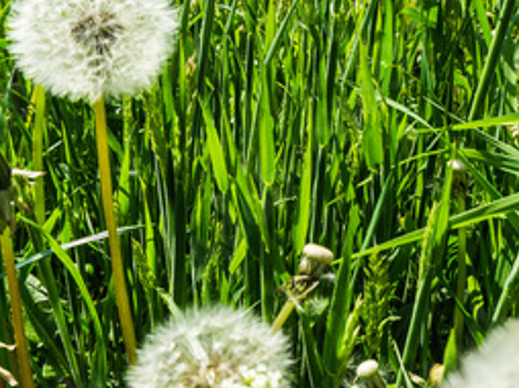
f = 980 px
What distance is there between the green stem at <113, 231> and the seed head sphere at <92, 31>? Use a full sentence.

The green stem at <113, 231> and the seed head sphere at <92, 31> are 5.8 cm apart.

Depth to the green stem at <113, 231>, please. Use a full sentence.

The distance from the camera to the green stem at <113, 231> is 25.1 cm.

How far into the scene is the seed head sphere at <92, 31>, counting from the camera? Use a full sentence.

The camera is separated from the seed head sphere at <92, 31> by 27.3 cm.

